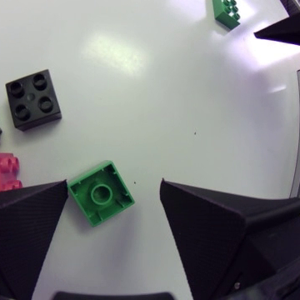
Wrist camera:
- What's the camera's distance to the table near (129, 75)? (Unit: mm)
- 141 mm
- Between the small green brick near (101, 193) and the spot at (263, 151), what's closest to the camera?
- the small green brick near (101, 193)
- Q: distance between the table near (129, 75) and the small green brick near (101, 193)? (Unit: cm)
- 9.2 cm
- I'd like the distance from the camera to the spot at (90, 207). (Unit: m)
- 0.112 m
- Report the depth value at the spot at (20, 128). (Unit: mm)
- 98 mm
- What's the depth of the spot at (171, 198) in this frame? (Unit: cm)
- 10.9 cm
